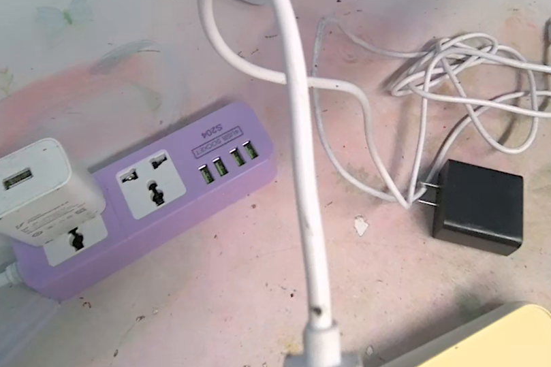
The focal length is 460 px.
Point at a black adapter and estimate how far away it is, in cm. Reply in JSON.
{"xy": [477, 204], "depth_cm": 28.9}
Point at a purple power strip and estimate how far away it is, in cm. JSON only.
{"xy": [178, 186], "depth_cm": 27.8}
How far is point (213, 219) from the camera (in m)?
0.301
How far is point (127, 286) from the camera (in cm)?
27.9
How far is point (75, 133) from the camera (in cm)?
32.3
